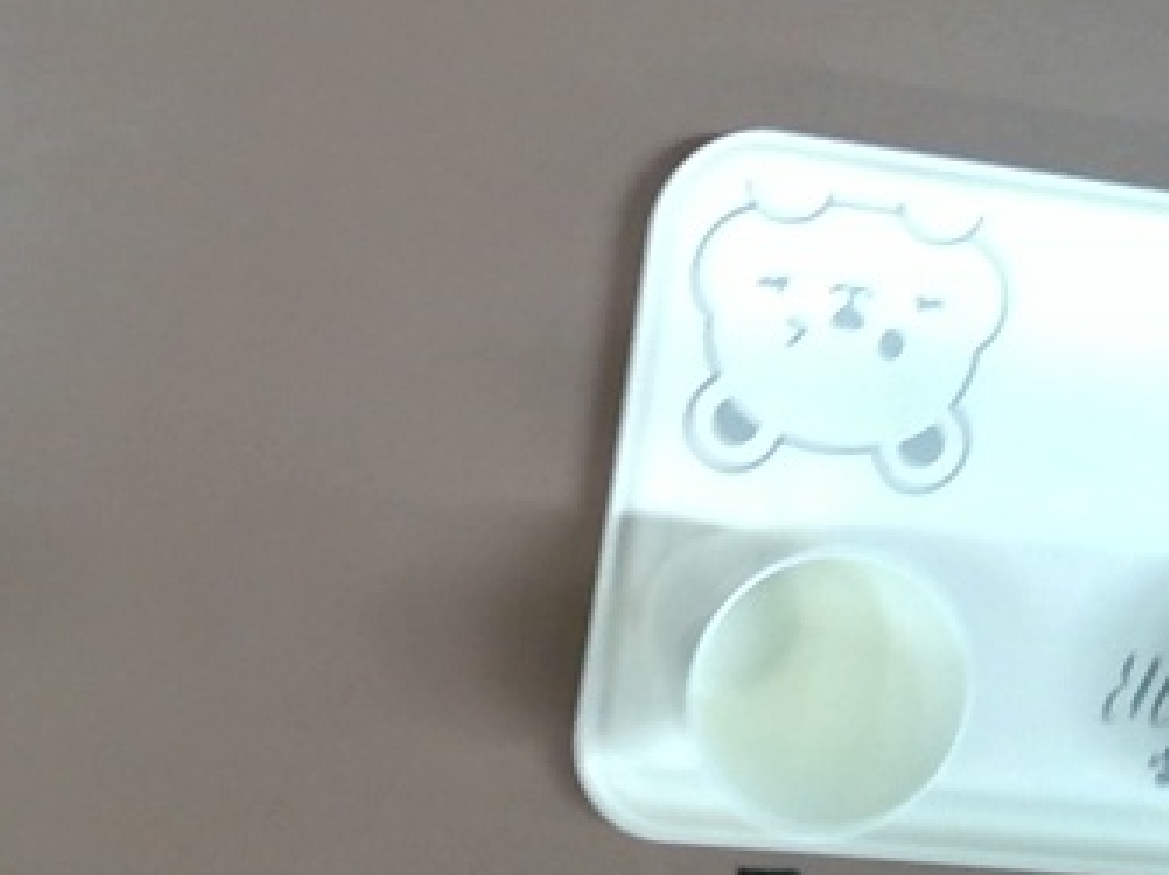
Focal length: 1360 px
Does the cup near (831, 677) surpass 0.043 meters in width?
yes
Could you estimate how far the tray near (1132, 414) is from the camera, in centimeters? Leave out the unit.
43.4
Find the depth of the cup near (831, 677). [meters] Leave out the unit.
0.413
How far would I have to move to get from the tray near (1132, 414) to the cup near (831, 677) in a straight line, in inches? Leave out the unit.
5.2
